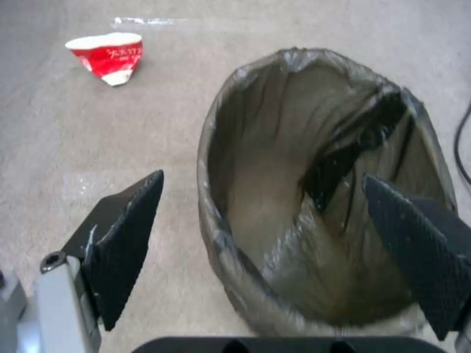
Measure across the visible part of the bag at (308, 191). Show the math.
Actual size: about 24.5 cm
Edges: (198, 191), (454, 191)
Size in pixels = 454 - 198 = 256 px
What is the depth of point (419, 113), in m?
0.256
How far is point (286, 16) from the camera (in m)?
0.736
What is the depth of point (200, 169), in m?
0.225
